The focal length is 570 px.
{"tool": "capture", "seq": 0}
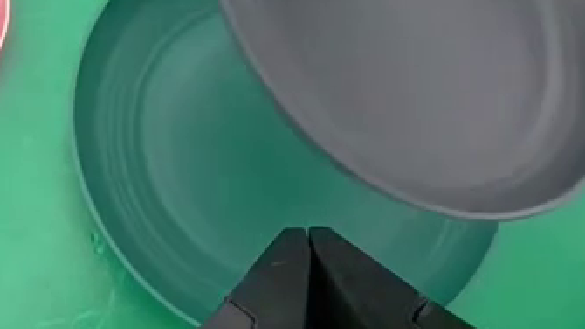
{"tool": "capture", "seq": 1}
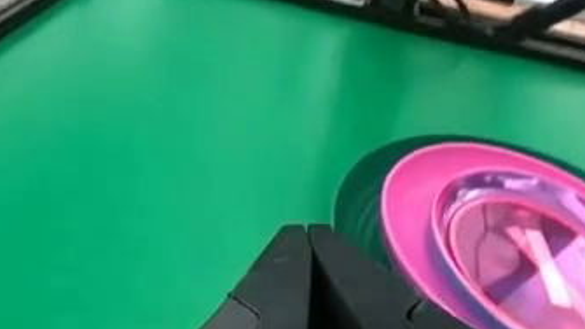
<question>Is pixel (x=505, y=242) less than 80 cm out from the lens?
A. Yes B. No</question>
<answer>A.</answer>
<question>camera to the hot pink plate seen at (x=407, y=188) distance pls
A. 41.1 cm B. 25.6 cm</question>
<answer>A.</answer>
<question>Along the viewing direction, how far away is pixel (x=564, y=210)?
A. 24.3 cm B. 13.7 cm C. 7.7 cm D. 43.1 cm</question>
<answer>D.</answer>
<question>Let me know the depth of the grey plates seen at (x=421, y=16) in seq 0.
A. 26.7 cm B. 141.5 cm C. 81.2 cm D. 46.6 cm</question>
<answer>A.</answer>
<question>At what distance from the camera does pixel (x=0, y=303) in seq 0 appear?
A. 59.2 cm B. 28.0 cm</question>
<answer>B.</answer>
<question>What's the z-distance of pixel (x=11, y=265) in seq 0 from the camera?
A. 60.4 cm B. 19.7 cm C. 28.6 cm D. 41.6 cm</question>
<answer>C.</answer>
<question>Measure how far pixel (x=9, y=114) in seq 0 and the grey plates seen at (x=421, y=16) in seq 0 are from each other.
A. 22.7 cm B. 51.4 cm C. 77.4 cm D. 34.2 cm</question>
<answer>A.</answer>
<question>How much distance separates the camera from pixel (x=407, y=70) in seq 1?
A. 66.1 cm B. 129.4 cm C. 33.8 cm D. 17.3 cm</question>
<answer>A.</answer>
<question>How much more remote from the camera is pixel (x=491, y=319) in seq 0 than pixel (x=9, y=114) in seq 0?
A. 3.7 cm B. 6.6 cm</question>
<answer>B.</answer>
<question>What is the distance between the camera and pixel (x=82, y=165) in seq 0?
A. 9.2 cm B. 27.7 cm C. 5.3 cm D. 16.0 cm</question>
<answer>B.</answer>
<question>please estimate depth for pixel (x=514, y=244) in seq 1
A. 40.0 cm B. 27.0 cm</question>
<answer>A.</answer>
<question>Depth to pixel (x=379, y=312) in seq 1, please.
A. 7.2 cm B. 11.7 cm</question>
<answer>A.</answer>
